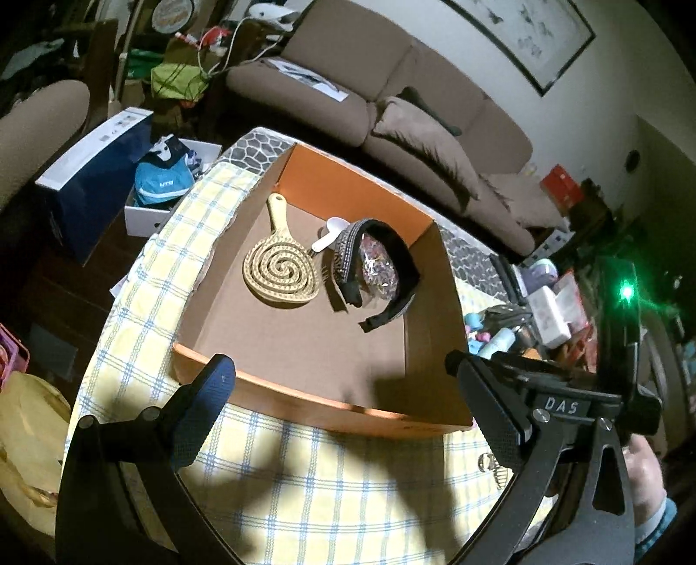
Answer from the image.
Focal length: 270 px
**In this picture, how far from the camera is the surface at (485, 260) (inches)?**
26.9 in

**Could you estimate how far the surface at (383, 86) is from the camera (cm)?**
118.7 cm

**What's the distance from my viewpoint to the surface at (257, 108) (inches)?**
32.2 in

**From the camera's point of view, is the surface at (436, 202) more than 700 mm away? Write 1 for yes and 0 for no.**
1

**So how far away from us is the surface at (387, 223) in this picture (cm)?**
38.4 cm

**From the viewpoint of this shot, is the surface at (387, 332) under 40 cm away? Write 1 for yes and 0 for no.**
1

